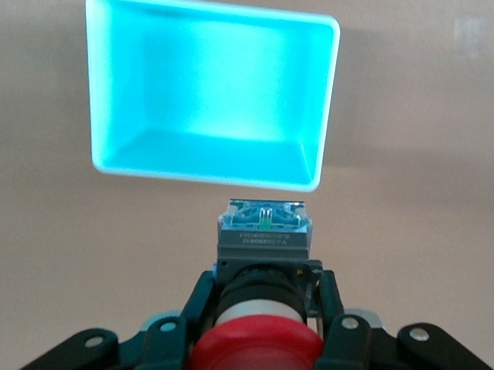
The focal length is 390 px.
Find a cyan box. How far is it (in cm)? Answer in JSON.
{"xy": [211, 92], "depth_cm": 30.0}
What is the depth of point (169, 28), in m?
0.283
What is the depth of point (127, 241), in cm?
33.8
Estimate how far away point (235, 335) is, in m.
0.099
